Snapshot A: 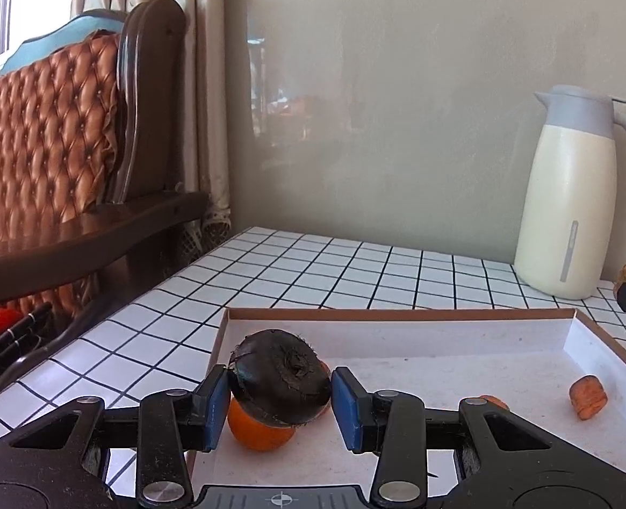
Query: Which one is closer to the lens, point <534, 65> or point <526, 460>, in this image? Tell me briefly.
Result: I'd say point <526, 460>.
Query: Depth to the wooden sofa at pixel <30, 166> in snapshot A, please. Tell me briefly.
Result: 22.3 inches.
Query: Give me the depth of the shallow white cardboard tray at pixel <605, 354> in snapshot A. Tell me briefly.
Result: Approximately 11.1 inches.
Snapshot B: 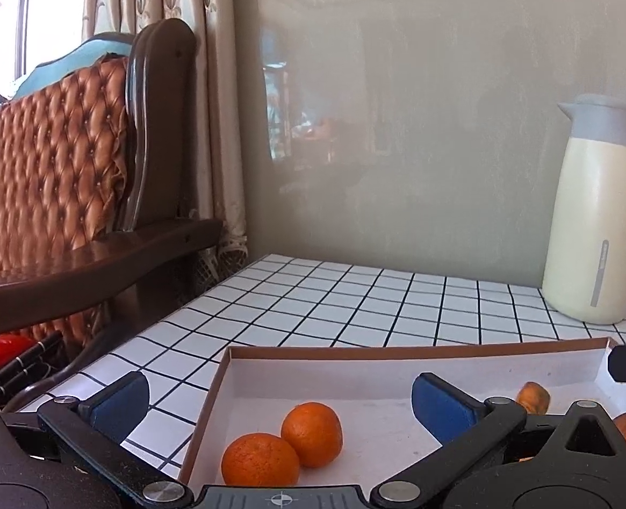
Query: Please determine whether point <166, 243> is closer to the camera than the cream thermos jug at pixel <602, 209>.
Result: no
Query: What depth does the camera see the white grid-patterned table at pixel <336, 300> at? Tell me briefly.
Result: It's roughly 19.2 inches from the lens.
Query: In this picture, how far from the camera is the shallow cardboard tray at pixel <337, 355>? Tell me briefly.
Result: Estimated at 11.1 inches.
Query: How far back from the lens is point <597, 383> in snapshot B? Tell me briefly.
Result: Around 11.2 inches.
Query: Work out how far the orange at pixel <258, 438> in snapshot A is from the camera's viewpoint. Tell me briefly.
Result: Somewhere near 8.4 inches.
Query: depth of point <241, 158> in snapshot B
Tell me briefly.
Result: About 26.0 inches.
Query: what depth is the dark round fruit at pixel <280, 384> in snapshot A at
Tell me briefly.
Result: Somewhere near 5.3 inches.
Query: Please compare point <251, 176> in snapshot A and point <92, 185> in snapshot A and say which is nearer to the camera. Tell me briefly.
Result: Going with point <92, 185> in snapshot A.
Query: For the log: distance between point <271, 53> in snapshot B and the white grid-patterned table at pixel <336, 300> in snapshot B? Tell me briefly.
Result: Around 16.7 inches.
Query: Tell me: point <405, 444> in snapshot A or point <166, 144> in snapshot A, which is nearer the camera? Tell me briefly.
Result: Pretty sure it's point <405, 444> in snapshot A.
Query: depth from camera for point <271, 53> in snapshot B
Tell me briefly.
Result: Looks like 24.2 inches.
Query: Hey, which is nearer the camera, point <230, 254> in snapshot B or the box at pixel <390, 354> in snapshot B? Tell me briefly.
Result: It looks like the box at pixel <390, 354> in snapshot B is nearer.
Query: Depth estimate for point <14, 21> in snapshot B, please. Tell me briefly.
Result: Looks like 37.9 inches.
